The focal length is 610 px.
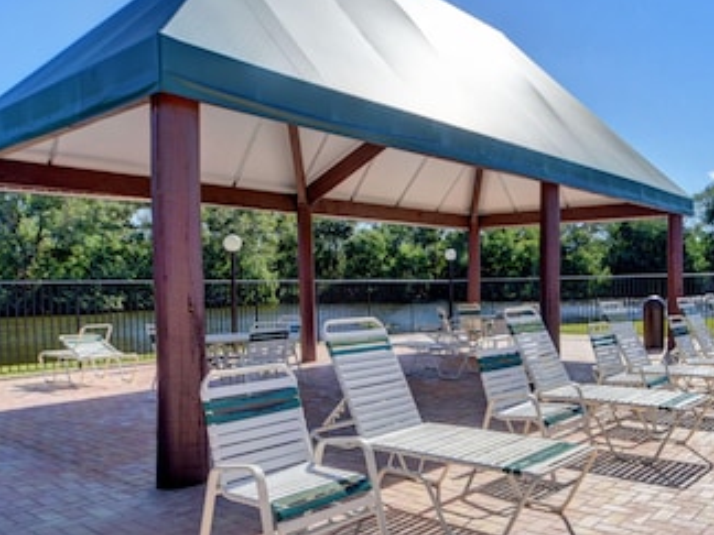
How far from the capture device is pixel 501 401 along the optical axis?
4.60m

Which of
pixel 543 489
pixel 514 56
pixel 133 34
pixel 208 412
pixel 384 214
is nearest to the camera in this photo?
pixel 208 412

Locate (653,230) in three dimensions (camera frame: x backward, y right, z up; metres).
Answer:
(-31.97, 16.80, 2.15)

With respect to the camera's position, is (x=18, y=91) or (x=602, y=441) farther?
(x=18, y=91)

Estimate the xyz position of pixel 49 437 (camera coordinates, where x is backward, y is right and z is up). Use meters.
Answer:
(-6.82, -2.90, -1.67)

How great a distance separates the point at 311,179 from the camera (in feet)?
38.9

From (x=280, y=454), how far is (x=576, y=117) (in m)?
8.43

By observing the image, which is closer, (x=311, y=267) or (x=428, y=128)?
(x=428, y=128)

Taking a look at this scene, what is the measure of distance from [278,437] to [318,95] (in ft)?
8.86

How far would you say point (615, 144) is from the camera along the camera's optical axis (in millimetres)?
10325

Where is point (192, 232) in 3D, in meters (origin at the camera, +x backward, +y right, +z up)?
(-4.64, -1.08, 0.25)

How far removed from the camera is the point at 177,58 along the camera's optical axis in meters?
4.29

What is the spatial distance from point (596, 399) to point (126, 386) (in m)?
7.34

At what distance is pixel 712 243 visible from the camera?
35.0 m

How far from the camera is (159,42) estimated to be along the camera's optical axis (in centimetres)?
424

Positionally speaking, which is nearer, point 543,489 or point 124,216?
point 543,489

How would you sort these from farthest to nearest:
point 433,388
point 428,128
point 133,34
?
1. point 433,388
2. point 428,128
3. point 133,34

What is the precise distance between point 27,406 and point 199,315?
16.7 feet

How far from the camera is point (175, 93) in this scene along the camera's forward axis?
4.35 m

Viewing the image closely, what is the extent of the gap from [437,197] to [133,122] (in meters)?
6.93

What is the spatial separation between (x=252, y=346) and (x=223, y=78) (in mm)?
3643

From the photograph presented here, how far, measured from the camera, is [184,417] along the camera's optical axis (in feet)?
15.3

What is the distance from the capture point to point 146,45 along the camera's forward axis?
4350mm
